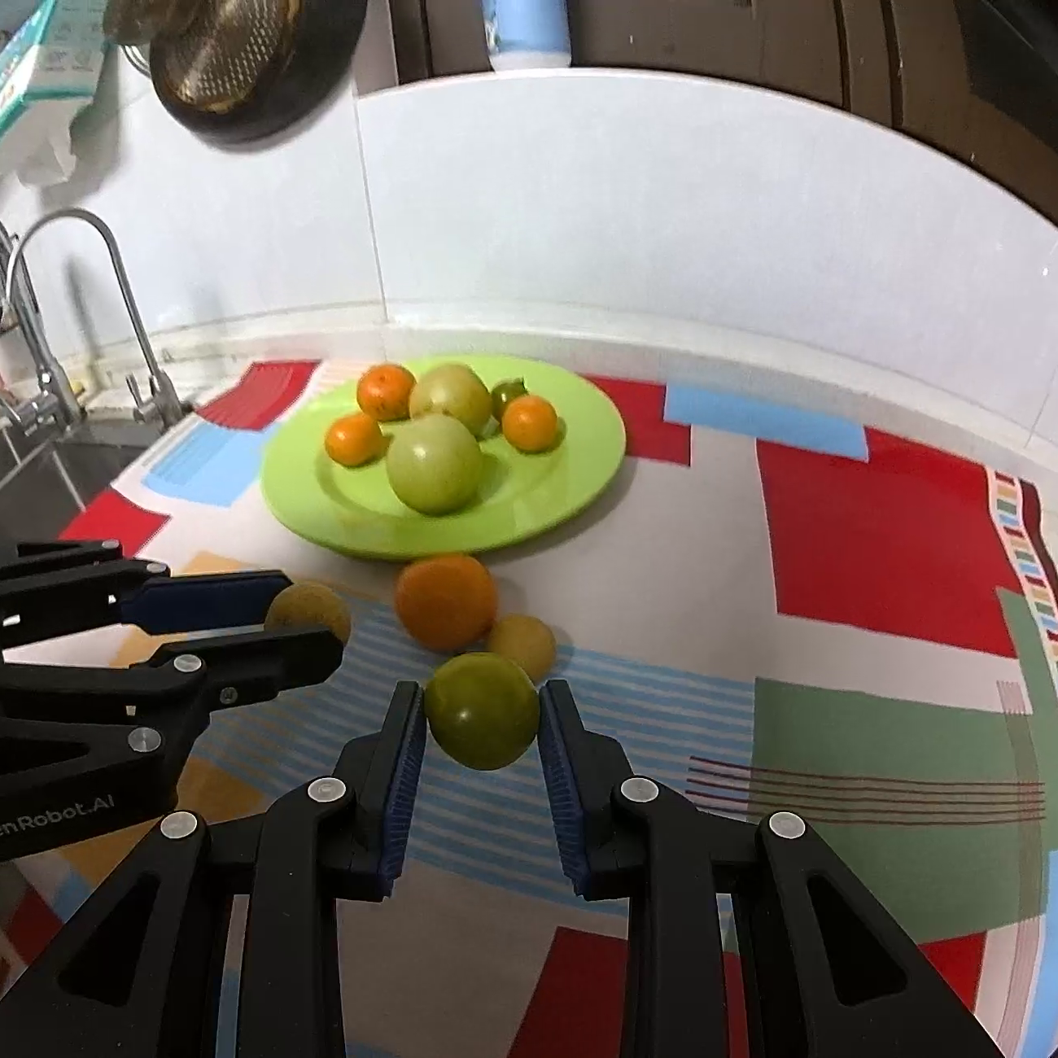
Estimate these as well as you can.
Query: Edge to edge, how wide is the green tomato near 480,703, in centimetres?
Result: 2.5 centimetres
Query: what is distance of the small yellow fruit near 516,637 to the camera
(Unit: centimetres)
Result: 18.0 centimetres
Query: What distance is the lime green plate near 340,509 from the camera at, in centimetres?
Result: 25.8 centimetres
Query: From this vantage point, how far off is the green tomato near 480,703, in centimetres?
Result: 10.6 centimetres
